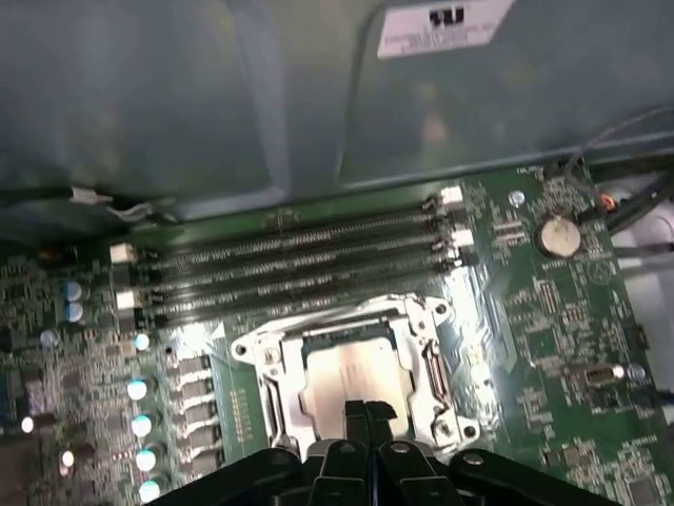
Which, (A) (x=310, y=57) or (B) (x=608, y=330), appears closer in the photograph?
(A) (x=310, y=57)

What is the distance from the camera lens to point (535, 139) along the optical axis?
0.188 m

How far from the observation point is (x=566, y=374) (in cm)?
19.7

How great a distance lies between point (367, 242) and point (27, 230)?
0.143 metres

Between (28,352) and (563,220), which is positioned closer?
(28,352)

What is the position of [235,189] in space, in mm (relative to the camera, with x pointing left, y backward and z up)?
(43, -183, 30)

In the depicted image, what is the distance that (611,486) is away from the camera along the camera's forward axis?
0.190 m

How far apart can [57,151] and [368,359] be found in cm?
13.8

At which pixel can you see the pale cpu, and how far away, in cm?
(342, 381), 18.1 cm

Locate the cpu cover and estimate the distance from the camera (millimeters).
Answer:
(416, 349), 188 millimeters

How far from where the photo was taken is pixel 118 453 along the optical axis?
0.177 metres

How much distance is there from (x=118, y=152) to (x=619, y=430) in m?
0.241

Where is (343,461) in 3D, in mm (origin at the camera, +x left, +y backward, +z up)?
(-2, -107, -52)

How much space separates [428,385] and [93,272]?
160 millimetres

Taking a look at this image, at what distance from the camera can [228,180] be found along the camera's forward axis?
0.563 feet

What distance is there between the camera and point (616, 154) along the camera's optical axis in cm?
22.9

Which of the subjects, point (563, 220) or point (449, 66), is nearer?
point (449, 66)

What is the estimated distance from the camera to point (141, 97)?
0.348 feet

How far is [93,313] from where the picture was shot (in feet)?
0.612
